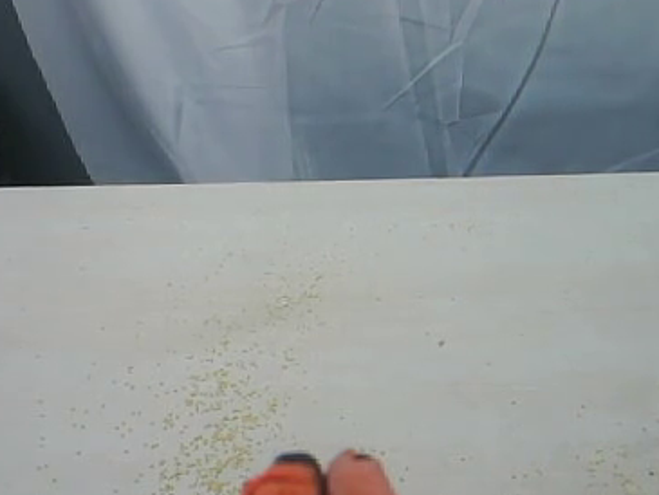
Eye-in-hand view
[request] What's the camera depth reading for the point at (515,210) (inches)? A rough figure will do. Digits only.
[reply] 26
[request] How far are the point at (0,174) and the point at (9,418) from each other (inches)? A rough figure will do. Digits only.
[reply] 25
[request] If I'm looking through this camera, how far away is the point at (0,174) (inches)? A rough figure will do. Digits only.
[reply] 41
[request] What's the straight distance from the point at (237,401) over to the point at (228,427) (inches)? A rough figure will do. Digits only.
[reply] 1
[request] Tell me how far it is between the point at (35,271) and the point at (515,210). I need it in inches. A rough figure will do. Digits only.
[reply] 14
